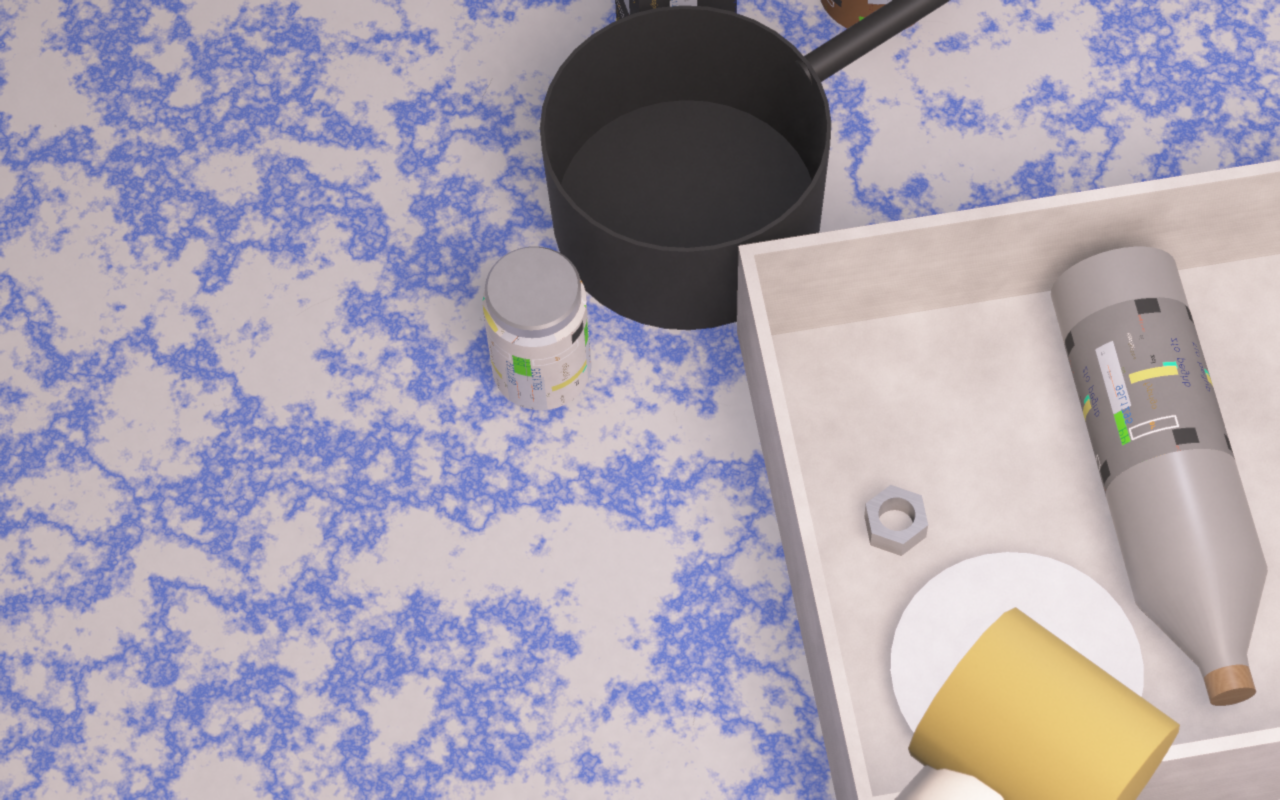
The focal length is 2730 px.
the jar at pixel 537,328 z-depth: 1.79 meters
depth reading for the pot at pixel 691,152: 1.99 meters
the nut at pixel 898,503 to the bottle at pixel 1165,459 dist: 0.18 meters
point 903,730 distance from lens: 1.78 meters
